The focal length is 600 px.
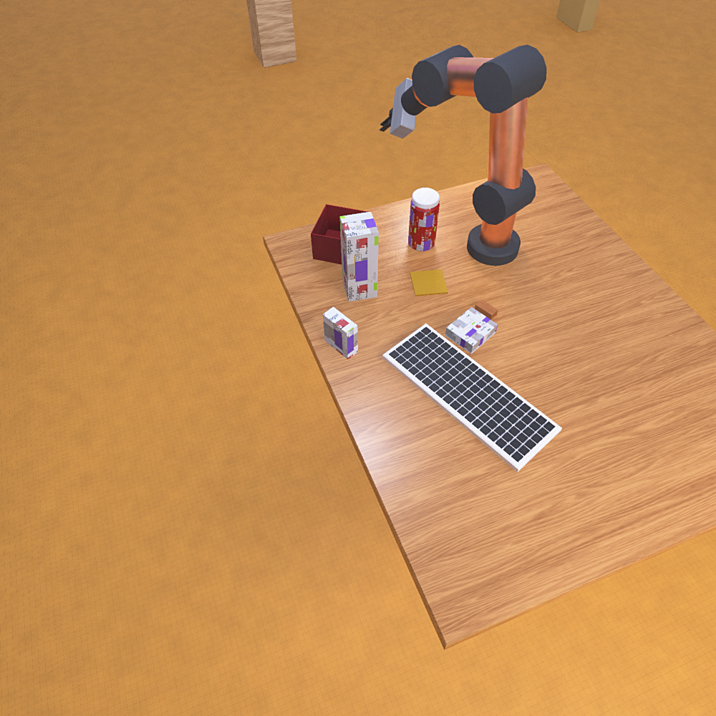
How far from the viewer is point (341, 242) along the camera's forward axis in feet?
4.233

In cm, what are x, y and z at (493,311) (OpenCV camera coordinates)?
(29.8, -10.1, 131.6)

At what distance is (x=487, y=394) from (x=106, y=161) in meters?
2.329

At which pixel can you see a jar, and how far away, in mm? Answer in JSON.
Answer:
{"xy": [423, 219], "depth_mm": 1379}

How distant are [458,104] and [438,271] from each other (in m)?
1.957

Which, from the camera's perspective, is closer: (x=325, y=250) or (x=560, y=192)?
(x=325, y=250)

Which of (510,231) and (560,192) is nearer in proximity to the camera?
(510,231)

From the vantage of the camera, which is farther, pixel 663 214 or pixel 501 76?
pixel 663 214

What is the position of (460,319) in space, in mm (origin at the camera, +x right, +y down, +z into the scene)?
(220, -82, 1286)

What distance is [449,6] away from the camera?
12.251 ft

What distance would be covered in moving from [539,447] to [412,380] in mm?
276

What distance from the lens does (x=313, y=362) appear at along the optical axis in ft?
6.627

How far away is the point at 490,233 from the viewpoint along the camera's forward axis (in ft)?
4.551

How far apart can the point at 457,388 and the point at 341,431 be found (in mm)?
728

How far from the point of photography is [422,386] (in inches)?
47.09

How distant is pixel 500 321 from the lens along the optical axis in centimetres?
131.9

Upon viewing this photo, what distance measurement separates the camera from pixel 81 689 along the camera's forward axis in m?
1.424

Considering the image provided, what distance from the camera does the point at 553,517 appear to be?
3.411ft
